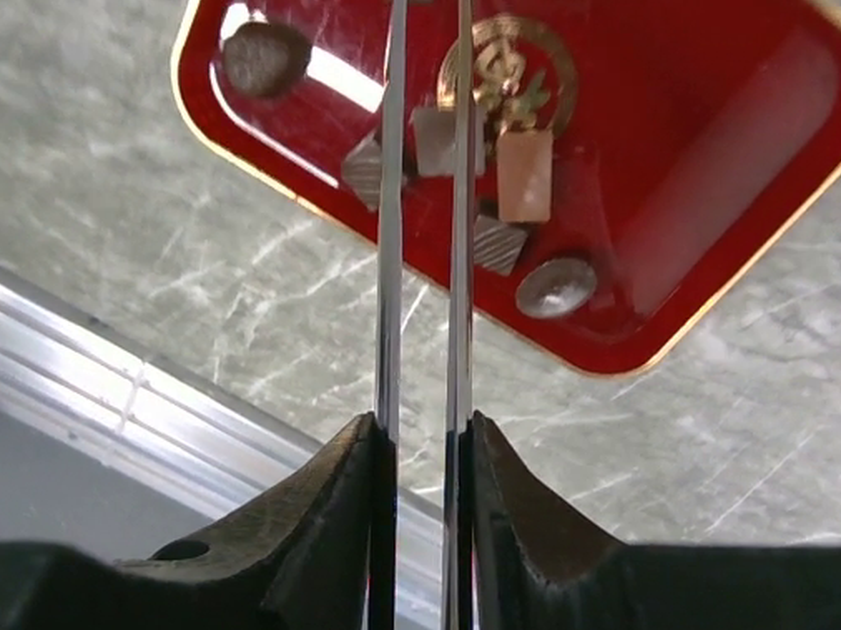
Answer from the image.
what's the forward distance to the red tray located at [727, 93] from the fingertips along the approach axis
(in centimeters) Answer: About 15.7 cm.
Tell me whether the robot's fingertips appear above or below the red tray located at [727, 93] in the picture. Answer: Below.
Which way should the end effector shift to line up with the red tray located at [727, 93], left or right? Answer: Right.
